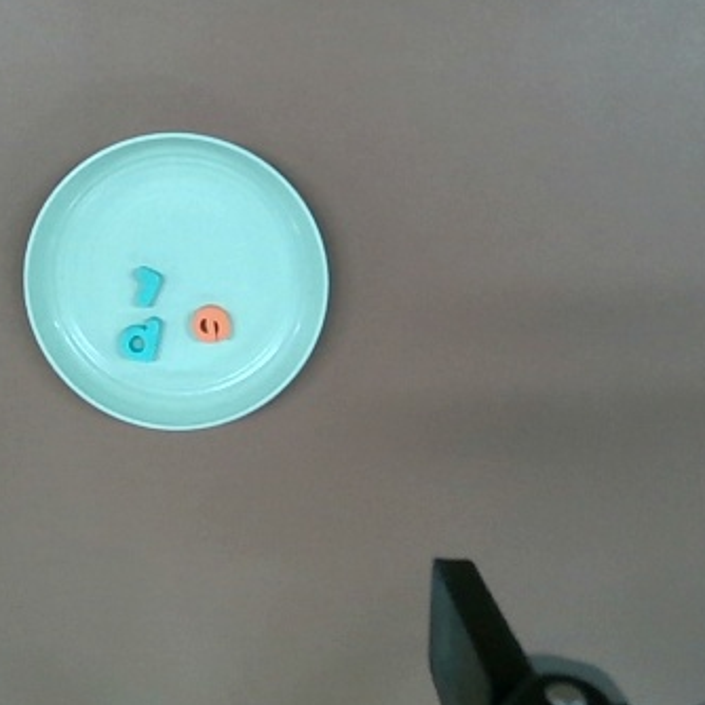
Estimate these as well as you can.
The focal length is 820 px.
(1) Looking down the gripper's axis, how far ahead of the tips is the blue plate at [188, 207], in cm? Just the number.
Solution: 38.7
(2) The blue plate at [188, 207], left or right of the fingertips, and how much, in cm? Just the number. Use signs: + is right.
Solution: -2.7
